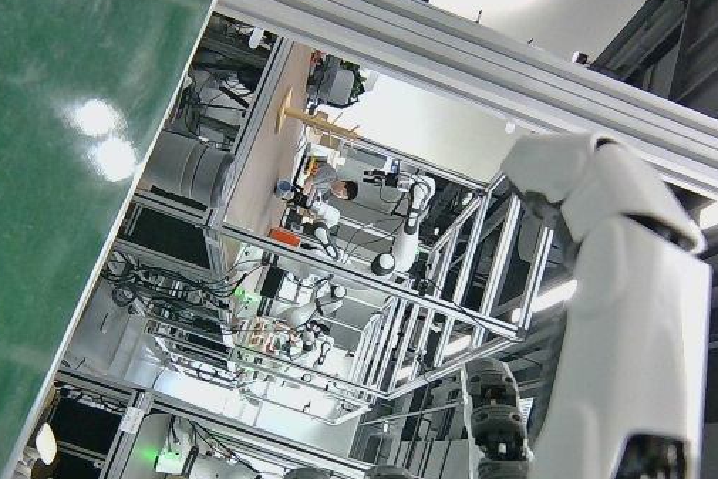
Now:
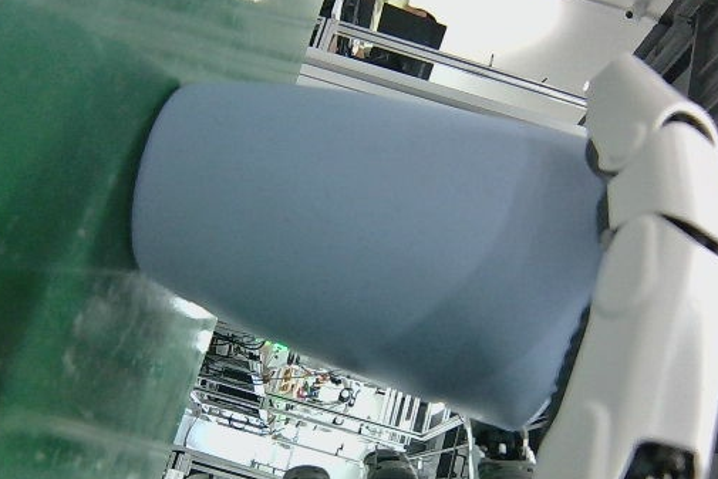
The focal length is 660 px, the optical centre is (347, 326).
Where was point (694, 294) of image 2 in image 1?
moved
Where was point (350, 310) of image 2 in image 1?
moved
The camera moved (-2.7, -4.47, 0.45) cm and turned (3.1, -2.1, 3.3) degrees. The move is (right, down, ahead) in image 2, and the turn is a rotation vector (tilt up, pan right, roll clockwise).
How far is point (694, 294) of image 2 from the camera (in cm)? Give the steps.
Same point in image 1: it moved, so can't triangulate
Estimated depth ≈ 7.7 cm
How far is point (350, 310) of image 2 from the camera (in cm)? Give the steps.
Same point in image 1: it moved, so can't triangulate
Estimated depth ≈ 12.4 cm
